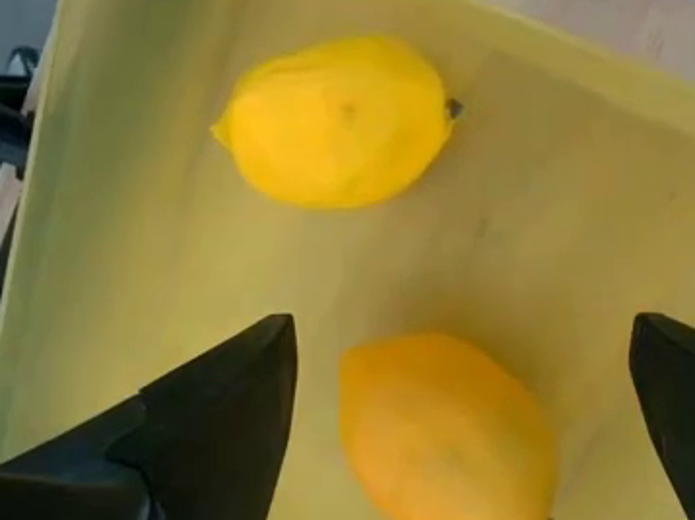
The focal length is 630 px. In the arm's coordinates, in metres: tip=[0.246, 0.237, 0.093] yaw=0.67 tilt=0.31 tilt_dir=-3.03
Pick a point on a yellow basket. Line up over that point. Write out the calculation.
Yellow basket: at (655, 214)
Spot straight below the gripper: (518, 240)
Error right in the picture ~ 0.041 m
Error up in the picture ~ 0.011 m
Picture right, in the arm's axes = (cos(yaw), sin(yaw)) = (cos(0.67), sin(0.67)) = (0.784, 0.621)
Picture up, in the arm's axes = (-sin(yaw), cos(yaw)) = (-0.621, 0.784)
Move = error right * picture right + error up * picture up = 0.041 * (0.784, 0.621) + 0.011 * (-0.621, 0.784) = (0.025, 0.034) m
Goal = tip + move = (0.246, 0.237) + (0.025, 0.034) = (0.271, 0.271) m
Length of the move = sqrt(0.025**2 + 0.034**2) = 0.042 m
Lined up before moving (within 0.02 m)? 0.042 >= 0.02, so no
